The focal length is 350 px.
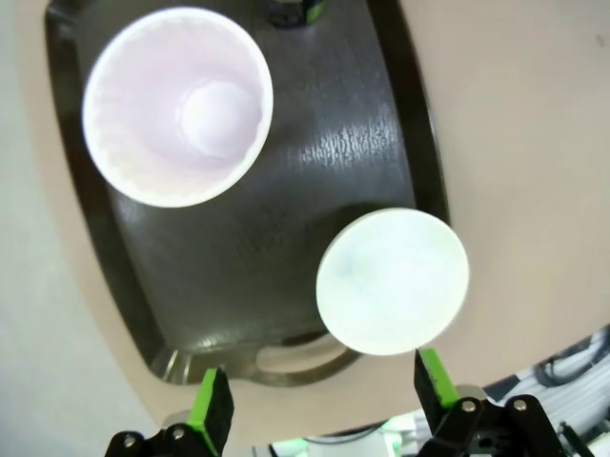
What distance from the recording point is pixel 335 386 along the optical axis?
339 mm

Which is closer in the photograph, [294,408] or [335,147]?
[335,147]

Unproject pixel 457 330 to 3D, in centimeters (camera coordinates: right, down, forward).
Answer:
(17.3, 10.3, 33.9)

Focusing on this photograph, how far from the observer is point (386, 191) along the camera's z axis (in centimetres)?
28.2

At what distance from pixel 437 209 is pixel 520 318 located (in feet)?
0.657

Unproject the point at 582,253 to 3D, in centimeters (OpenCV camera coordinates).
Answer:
(37.2, 2.3, 34.1)

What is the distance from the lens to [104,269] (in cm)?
27.0

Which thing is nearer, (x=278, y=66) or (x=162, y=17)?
(x=162, y=17)

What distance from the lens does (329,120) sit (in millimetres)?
260

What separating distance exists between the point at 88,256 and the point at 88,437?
0.284 meters

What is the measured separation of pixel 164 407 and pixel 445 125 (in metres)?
0.397

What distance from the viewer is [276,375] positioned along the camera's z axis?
1.068 ft

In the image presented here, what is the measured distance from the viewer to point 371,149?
0.887 ft

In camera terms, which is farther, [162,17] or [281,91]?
[281,91]

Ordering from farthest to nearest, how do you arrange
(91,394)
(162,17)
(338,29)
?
(91,394)
(338,29)
(162,17)

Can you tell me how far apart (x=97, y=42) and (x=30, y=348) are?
1.086 ft

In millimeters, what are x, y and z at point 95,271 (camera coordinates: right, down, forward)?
(-186, 33, 281)

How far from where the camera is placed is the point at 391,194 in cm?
28.4

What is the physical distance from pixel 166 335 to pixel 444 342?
288 millimetres

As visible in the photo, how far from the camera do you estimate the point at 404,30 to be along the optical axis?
242 mm

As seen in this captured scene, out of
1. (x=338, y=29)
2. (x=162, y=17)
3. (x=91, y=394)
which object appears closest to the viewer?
(x=162, y=17)

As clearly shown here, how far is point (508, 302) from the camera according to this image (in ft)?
1.114
